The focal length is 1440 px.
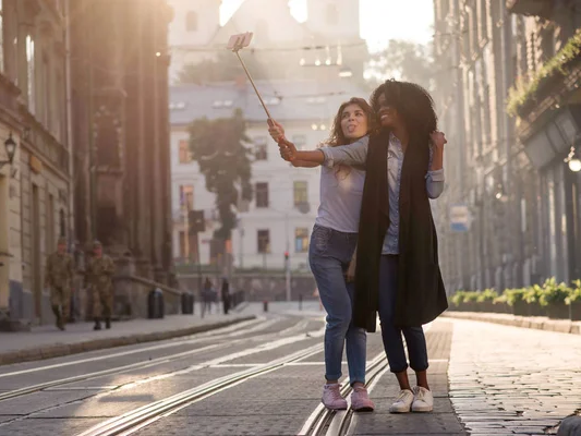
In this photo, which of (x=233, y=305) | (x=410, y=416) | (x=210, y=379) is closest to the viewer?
(x=410, y=416)

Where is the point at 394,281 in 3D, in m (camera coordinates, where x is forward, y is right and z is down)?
(7.93, 0.57, 0.35)

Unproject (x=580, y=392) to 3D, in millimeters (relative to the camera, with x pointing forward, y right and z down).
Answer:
(9162, 1840, 1110)

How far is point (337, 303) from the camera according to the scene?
813cm

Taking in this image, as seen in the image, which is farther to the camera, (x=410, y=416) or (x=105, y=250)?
(x=105, y=250)

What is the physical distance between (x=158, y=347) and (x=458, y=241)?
42.2m

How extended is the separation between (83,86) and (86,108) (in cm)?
67

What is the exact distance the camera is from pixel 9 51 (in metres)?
28.5

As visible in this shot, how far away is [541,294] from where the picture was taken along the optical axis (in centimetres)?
2750

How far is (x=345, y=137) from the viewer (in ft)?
27.4

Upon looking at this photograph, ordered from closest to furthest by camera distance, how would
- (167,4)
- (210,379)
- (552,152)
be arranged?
(210,379) → (552,152) → (167,4)

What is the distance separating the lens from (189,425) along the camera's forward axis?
7649 millimetres

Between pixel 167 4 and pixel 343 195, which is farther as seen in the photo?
pixel 167 4

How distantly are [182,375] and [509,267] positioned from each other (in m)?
32.5

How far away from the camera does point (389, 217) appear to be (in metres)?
7.96

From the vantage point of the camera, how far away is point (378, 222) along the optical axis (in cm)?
797

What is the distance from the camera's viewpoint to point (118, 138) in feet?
147

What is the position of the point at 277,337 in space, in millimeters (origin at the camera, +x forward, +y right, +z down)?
(25296, -230, 2095)

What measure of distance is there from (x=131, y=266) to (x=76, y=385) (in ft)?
100

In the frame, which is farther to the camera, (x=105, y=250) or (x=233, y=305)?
(x=233, y=305)

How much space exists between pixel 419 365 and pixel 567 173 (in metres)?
25.8

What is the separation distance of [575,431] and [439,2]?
62605mm

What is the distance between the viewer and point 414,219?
7.90 m
